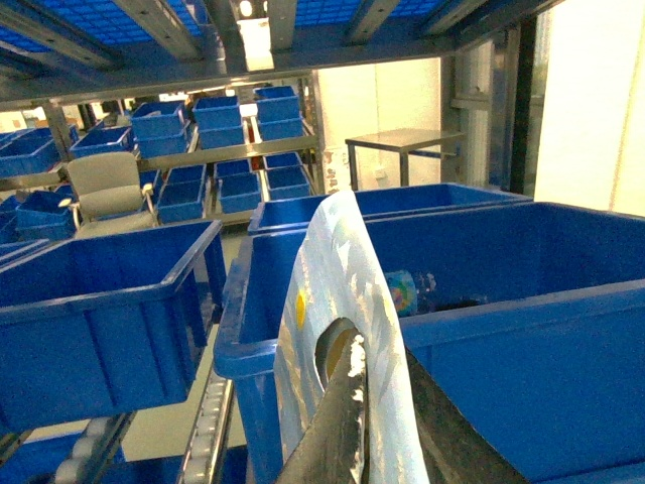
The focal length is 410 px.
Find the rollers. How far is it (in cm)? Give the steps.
Location: (206, 435)
Opposite edges: (194, 426), (227, 435)
Apparent size = sqrt((227 - 194)**2 + (435 - 426)**2) = 34 px
True size ~ 4.2 cm
Depth = focal length * true size / apparent size = 410 * 4.2 / 34 = 50.6 cm
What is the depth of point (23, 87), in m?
0.71
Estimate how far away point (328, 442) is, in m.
0.06
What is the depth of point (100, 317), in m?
0.48
